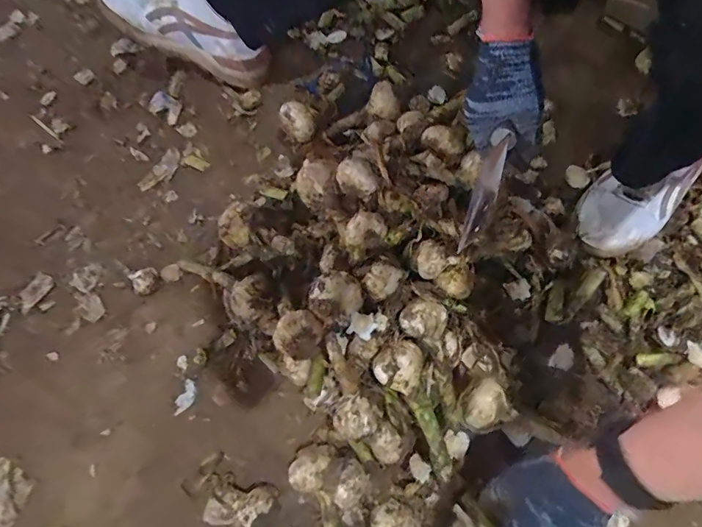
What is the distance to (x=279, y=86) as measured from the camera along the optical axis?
2.218ft

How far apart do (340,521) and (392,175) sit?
1.405 feet

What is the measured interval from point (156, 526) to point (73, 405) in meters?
0.20

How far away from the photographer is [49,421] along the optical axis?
60.6 centimetres

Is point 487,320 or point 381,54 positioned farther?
point 381,54

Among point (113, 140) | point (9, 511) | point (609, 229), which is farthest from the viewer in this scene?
point (113, 140)

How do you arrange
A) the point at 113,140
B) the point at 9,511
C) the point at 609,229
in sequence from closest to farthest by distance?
the point at 609,229 → the point at 9,511 → the point at 113,140

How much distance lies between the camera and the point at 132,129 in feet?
2.33

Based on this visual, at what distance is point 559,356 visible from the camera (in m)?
0.47

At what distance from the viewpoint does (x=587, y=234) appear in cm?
48.6

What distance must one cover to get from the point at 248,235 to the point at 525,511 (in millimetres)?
447

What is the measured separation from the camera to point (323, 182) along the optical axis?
0.52 m

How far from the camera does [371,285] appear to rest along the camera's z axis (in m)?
0.48

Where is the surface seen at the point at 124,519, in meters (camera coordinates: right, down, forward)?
(-0.281, 0.321, 0.547)

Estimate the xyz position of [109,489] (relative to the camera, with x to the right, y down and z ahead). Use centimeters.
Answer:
(-30.6, 28.9, 55.9)

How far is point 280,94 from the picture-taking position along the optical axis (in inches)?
26.57

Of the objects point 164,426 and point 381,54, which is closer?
point 164,426

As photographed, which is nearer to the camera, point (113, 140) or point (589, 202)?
point (589, 202)

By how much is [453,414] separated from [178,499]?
0.37 m

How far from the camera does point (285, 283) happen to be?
0.58 meters

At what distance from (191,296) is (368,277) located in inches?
11.22

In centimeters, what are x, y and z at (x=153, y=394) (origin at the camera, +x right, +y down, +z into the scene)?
(-26.5, 17.7, 58.8)

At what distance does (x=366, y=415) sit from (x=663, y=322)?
0.38 metres
